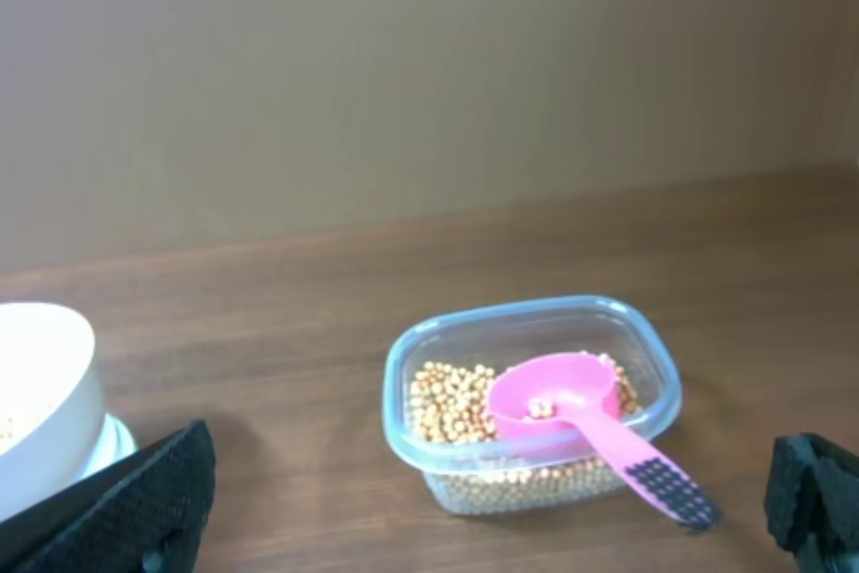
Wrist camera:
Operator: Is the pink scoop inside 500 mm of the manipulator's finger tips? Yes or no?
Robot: Yes.
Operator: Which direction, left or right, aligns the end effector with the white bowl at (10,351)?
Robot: Left.
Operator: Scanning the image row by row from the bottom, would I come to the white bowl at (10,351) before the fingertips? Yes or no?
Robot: No.
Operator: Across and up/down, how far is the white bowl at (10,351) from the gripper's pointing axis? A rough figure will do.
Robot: 308 mm to the left, 142 mm down.
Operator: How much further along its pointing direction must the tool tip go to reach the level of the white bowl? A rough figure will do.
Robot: 231 mm.
